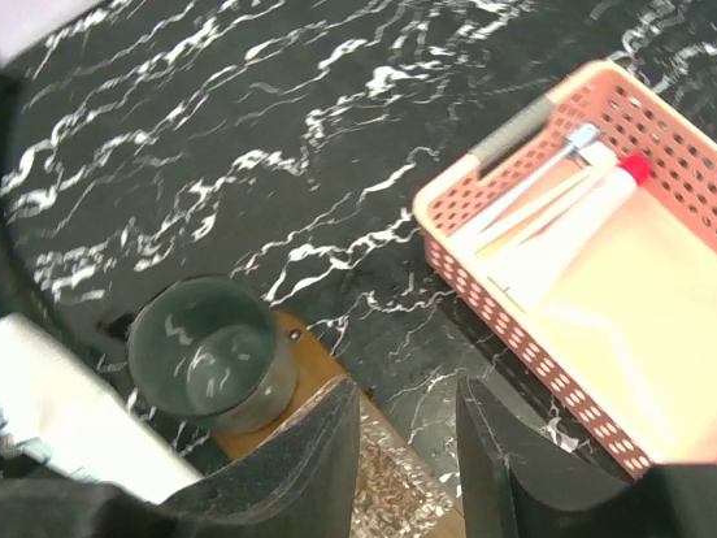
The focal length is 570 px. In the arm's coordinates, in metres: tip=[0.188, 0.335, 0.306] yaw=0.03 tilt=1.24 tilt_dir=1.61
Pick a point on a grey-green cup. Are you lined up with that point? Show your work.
Grey-green cup: at (209, 347)
Spot straight below the gripper: (399, 465)
Gap right in the image ≈ -0.141 m
Gap up in the image ≈ 0.092 m
Image right, in the arm's axes = (cos(yaw), sin(yaw)) = (cos(0.03), sin(0.03)) = (1.000, 0.030)
Image up, in the arm's axes = (-sin(yaw), cos(yaw)) = (-0.030, 1.000)
Move = gap right × image right + gap up × image up = -0.141 × (1.000, 0.030) + 0.092 × (-0.030, 1.000) = (-0.144, 0.088) m
New position = tip + move = (0.188, 0.335) + (-0.144, 0.088) = (0.044, 0.423) m
Length of the move = √((-0.144)² + 0.088²) = 0.169 m
Lined up (within 0.02 m)? 0.169 ≥ 0.02, so no
